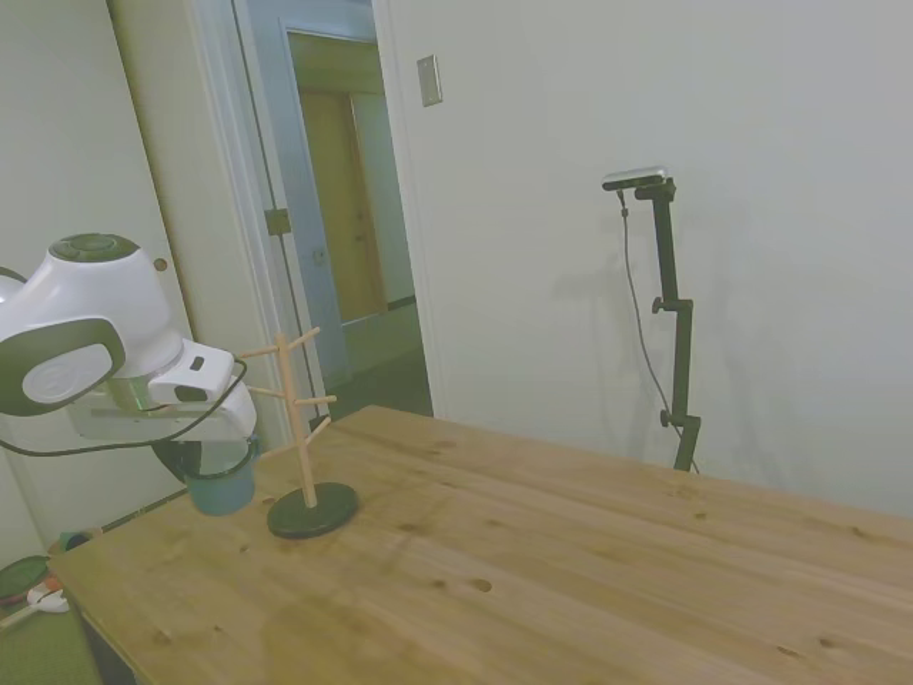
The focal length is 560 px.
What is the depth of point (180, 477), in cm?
72.0
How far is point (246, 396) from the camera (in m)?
0.665
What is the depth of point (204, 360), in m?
0.622
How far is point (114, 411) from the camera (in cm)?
63.8
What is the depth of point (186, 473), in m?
0.715
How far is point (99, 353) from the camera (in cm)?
50.6
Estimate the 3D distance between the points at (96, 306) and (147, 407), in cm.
15.0
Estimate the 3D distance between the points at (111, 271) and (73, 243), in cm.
4.6
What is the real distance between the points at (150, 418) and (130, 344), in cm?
13.1
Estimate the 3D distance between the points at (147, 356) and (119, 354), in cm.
4.4
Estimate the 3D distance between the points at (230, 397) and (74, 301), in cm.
18.7
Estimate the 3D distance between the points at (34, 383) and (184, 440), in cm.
22.3
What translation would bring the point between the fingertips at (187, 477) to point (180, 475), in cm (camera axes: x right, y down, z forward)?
0.0, -0.6, -1.9
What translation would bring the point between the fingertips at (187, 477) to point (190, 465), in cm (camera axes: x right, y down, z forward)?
1.4, -2.0, -2.2
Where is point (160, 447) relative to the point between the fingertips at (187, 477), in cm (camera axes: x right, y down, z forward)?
-0.7, -4.9, -5.4
